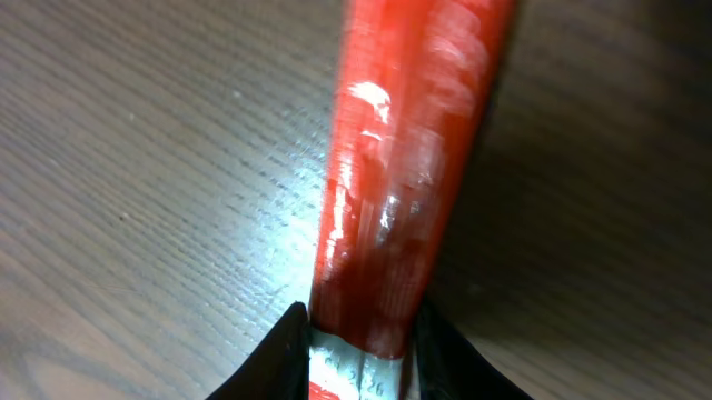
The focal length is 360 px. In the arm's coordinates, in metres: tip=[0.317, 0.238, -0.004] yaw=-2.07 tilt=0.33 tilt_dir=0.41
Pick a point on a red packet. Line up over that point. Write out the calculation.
Red packet: at (421, 43)
Where the gripper would land: (351, 330)
Offset right in the picture ≈ 0.015 m
Offset up in the picture ≈ 0.070 m
Picture right, in the arm's axes = (cos(yaw), sin(yaw)) = (cos(-2.07), sin(-2.07)) = (-0.479, -0.878)
Picture up, in the arm's axes = (-sin(yaw), cos(yaw)) = (0.878, -0.479)
Move = offset right × picture right + offset up × picture up = 0.015 × (-0.479, -0.878) + 0.070 × (0.878, -0.479) = (0.054, -0.047) m
New position = tip + move = (0.317, 0.238) + (0.054, -0.047) = (0.371, 0.191) m
Length of the move = √(0.054² + (-0.047)²) = 0.072 m
Lined up before moving (within 0.02 m)? 0.072 ≥ 0.02, so no
